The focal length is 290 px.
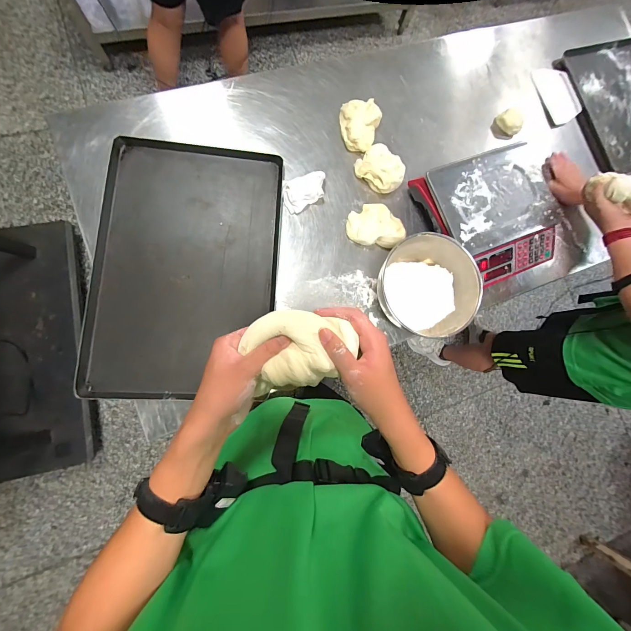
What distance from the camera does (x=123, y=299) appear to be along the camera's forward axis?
0.647 meters

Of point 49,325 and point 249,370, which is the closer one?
point 249,370

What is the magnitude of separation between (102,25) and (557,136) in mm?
1858

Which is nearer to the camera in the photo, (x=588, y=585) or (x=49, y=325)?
(x=49, y=325)

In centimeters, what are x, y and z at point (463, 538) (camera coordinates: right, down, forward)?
(16.6, 24.8, 32.9)

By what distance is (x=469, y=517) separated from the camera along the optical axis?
33.1 cm

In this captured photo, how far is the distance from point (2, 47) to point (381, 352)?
2.280 meters

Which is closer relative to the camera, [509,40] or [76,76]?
[509,40]

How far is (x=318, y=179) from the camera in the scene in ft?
2.315

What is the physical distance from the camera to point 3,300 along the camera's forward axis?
113.8 cm

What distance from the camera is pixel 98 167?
0.669 m

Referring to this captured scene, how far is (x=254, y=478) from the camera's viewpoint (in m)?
0.384

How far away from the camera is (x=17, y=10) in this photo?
1393 mm

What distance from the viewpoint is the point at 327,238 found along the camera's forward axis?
2.384ft

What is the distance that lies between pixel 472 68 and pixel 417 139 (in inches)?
12.66

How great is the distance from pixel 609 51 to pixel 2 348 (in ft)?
7.396

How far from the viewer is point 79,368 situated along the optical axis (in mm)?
618

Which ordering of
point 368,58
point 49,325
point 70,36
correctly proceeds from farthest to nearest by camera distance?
point 70,36 → point 49,325 → point 368,58

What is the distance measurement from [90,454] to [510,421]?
6.242 feet

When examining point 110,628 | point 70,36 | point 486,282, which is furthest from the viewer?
point 70,36

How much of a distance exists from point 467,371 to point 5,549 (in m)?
2.072

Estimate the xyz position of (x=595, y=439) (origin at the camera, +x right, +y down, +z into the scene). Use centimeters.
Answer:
(146.2, 64.3, 151.8)

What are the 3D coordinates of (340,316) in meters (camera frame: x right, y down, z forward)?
(0.029, 0.000, 0.342)
